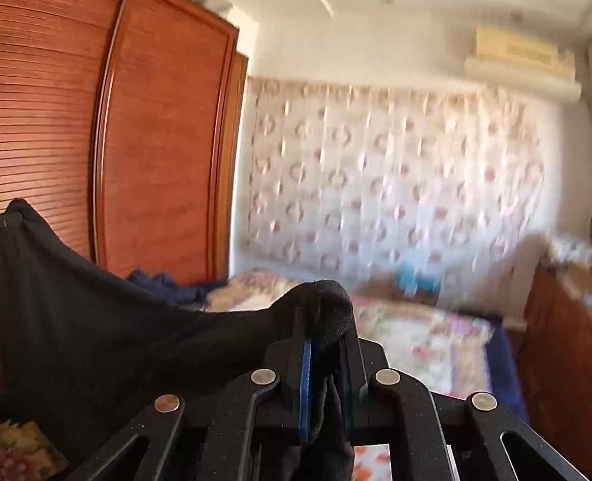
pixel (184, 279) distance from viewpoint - 1.56 m.
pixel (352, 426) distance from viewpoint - 0.07 m.
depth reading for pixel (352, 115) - 2.22 m.
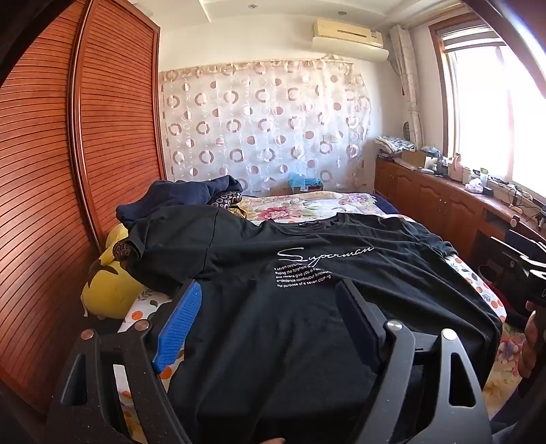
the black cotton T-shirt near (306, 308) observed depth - 0.30 m.
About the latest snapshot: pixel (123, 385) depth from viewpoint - 0.15 m.
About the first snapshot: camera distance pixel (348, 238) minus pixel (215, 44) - 1.03 m.
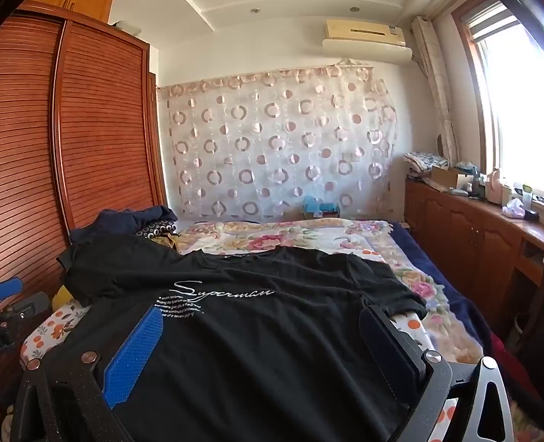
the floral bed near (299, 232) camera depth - 1.43 m.
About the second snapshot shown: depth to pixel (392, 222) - 0.52 m.
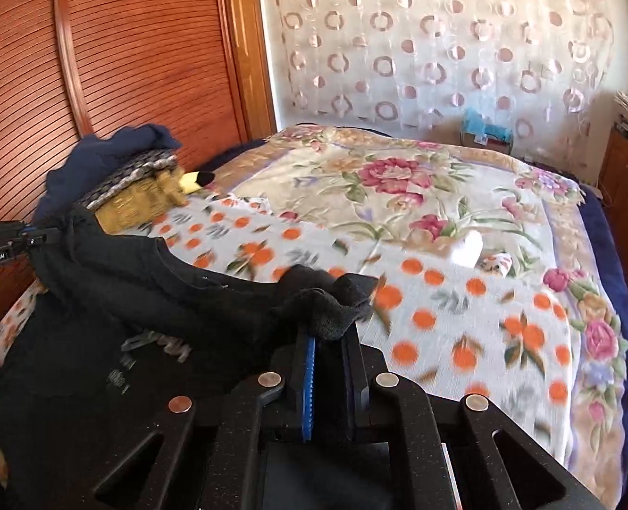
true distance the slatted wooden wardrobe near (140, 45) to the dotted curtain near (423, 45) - 1.54 m.
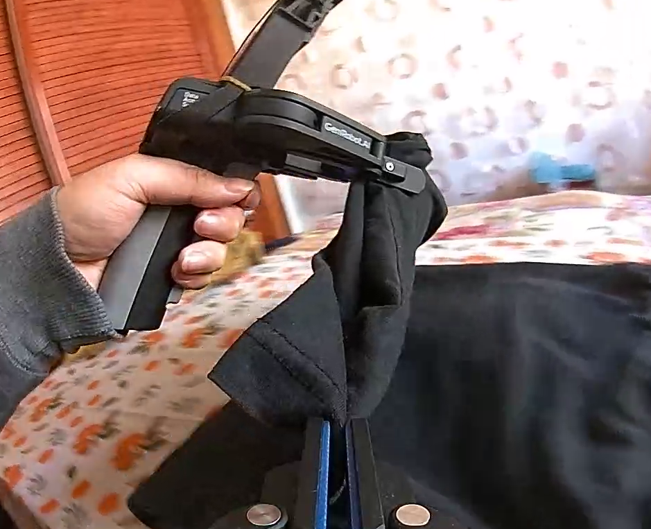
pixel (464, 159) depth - 2.05 m.
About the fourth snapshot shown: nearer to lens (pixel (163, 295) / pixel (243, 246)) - Pixel (163, 295).
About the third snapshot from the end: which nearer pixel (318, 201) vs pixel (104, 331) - Pixel (104, 331).
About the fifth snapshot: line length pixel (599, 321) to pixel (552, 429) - 0.11 m.
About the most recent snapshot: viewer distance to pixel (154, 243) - 0.17 m.
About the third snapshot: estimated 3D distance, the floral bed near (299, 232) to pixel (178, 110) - 1.81 m.
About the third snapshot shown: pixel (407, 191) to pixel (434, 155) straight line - 0.47 m.
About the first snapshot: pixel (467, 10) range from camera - 1.62 m.
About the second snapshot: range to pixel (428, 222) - 1.41 m.
